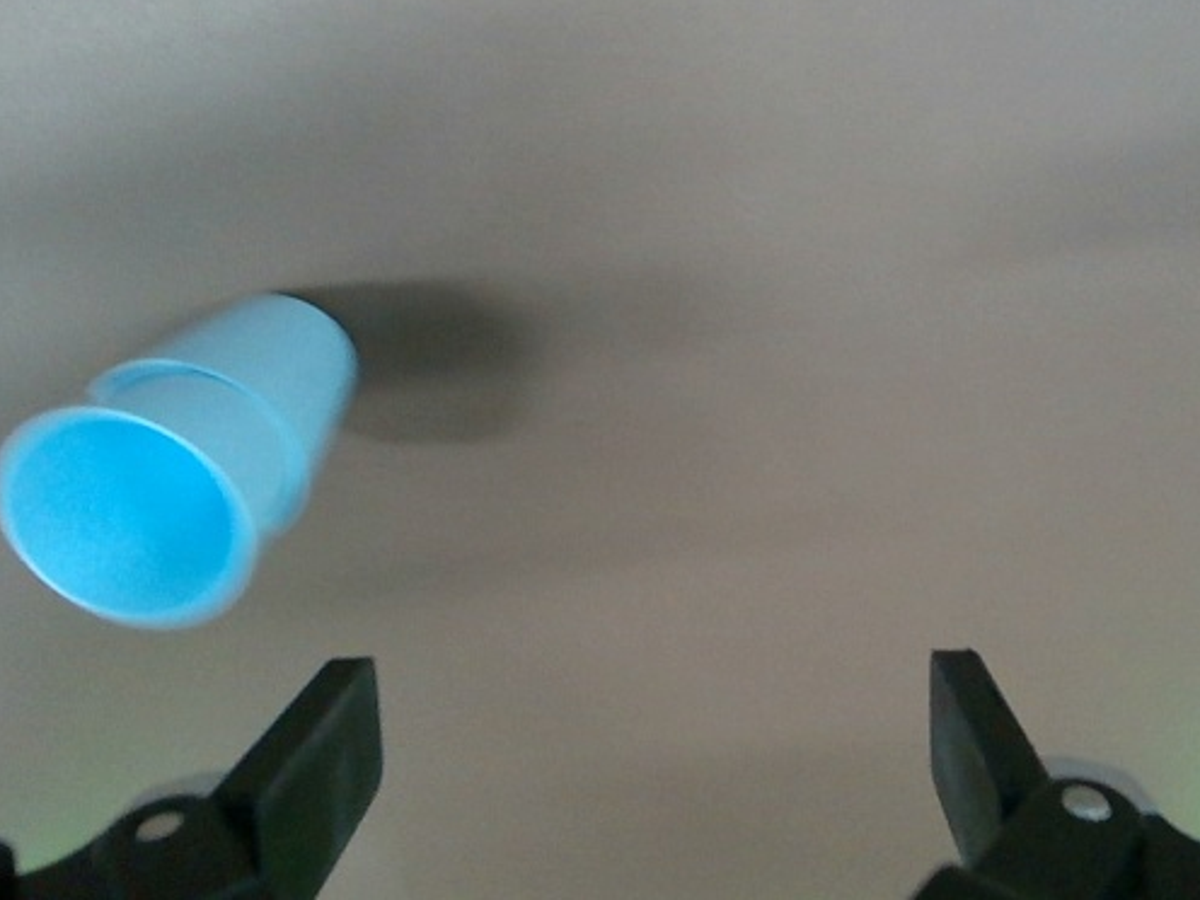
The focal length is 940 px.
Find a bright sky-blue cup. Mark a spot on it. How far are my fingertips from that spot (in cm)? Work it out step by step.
Where the fingertips would meet: pixel (660, 664), depth ≈ 16.4 cm
Bright sky-blue cup: pixel (143, 499), depth ≈ 31.2 cm
Forward = object depth - fingertip depth = 31.2 - 16.4 = 14.8 cm
Right of the fingertips ≈ -18.3 cm
Down from the fingertips ≈ 0.0 cm
Straight-line distance = √(forward² + right² + down²) = √(14.8² + (-18.3)² + 0.0²) = 23.5 cm
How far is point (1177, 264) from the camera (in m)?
0.38
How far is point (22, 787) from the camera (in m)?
0.52
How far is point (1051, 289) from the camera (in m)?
0.38
